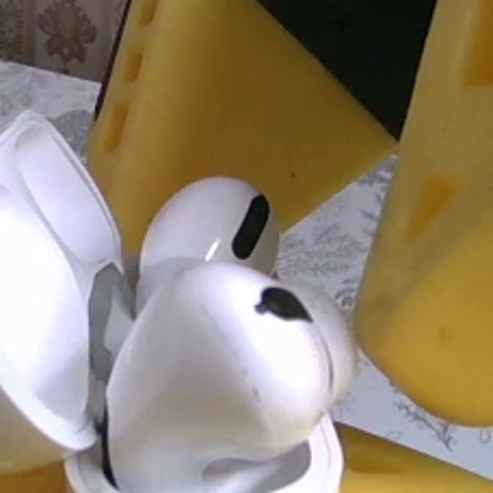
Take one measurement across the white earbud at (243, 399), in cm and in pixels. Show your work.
Physical span: about 1.7 cm
Endpoints: (117, 355), (317, 426)
Span in pixels = sqrt((317 - 117)^2 + (426 - 355)^2) = 212 px
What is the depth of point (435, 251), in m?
0.062
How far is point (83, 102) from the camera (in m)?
0.742
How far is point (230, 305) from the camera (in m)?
0.061
